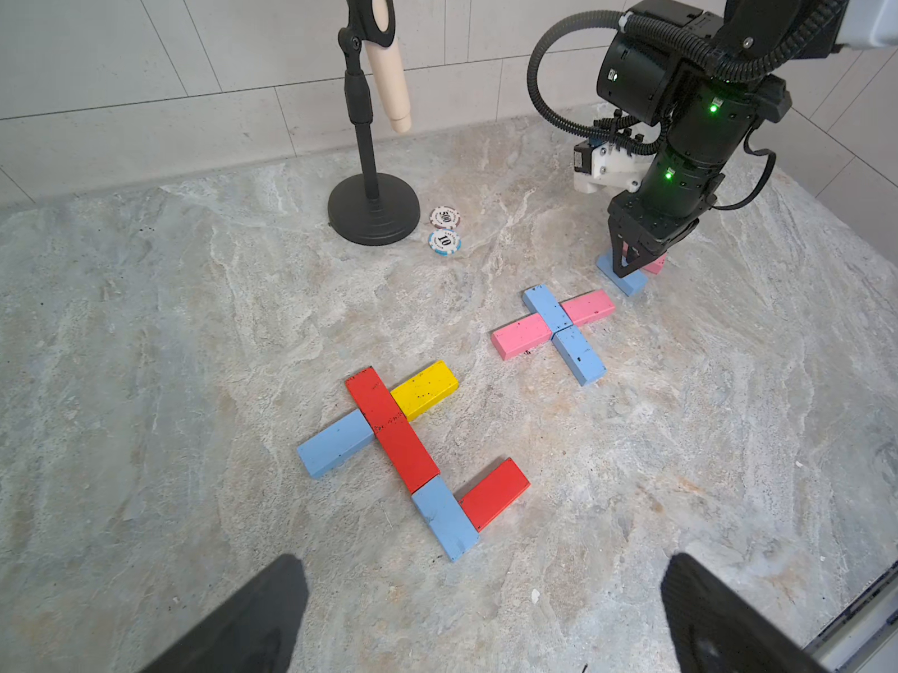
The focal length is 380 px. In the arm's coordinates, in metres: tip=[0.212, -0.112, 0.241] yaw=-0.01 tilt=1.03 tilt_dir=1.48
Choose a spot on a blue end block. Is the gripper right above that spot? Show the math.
Blue end block: at (439, 508)
Where the gripper would land: (450, 591)
Gap right in the image ≈ -0.013 m
Gap up in the image ≈ 0.056 m
Image right, in the arm's axes = (cos(yaw), sin(yaw)) = (cos(-0.01), sin(-0.01)) = (1.000, -0.010)
Image up, in the arm's axes = (-sin(yaw), cos(yaw)) = (0.010, 1.000)
Move = gap right × image right + gap up × image up = -0.013 × (1.000, -0.010) + 0.056 × (0.010, 1.000) = (-0.012, 0.056) m
Target = tip + move = (0.212, -0.112) + (-0.012, 0.056) = (0.200, -0.056) m
Length of the move = √((-0.012)² + 0.056²) = 0.057 m
Lined up (within 0.02 m)? 0.057 ≥ 0.02, so no
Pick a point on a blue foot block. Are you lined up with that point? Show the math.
Blue foot block: at (581, 358)
Where the gripper would land: (450, 591)
Gap right in the image ≈ 0.131 m
Gap up in the image ≈ 0.200 m
Image right, in the arm's axes = (cos(yaw), sin(yaw)) = (cos(-0.01), sin(-0.01)) = (1.000, -0.010)
Image up, in the arm's axes = (-sin(yaw), cos(yaw)) = (0.010, 1.000)
Move = gap right × image right + gap up × image up = 0.131 × (1.000, -0.010) + 0.200 × (0.010, 1.000) = (0.133, 0.199) m
Target = tip + move = (0.212, -0.112) + (0.133, 0.199) = (0.345, 0.087) m
Length of the move = √(0.133² + 0.199²) = 0.239 m
Lined up (within 0.02 m)? 0.239 ≥ 0.02, so no
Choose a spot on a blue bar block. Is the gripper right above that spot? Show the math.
Blue bar block: at (540, 300)
Where the gripper would land: (450, 591)
Gap right in the image ≈ 0.091 m
Gap up in the image ≈ 0.268 m
Image right, in the arm's axes = (cos(yaw), sin(yaw)) = (cos(-0.01), sin(-0.01)) = (1.000, -0.010)
Image up, in the arm's axes = (-sin(yaw), cos(yaw)) = (0.010, 1.000)
Move = gap right × image right + gap up × image up = 0.091 × (1.000, -0.010) + 0.268 × (0.010, 1.000) = (0.094, 0.267) m
Target = tip + move = (0.212, -0.112) + (0.094, 0.267) = (0.306, 0.155) m
Length of the move = √(0.094² + 0.267²) = 0.283 m
Lined up (within 0.02 m)? 0.283 ≥ 0.02, so no
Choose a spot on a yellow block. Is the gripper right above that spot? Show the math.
Yellow block: at (431, 384)
Where the gripper would land: (450, 591)
Gap right in the image ≈ -0.026 m
Gap up in the image ≈ 0.163 m
Image right, in the arm's axes = (cos(yaw), sin(yaw)) = (cos(-0.01), sin(-0.01)) = (1.000, -0.010)
Image up, in the arm's axes = (-sin(yaw), cos(yaw)) = (0.010, 1.000)
Move = gap right × image right + gap up × image up = -0.026 × (1.000, -0.010) + 0.163 × (0.010, 1.000) = (-0.024, 0.163) m
Target = tip + move = (0.212, -0.112) + (-0.024, 0.163) = (0.188, 0.051) m
Length of the move = √((-0.024)² + 0.163²) = 0.165 m
Lined up (within 0.02 m)? 0.165 ≥ 0.02, so no
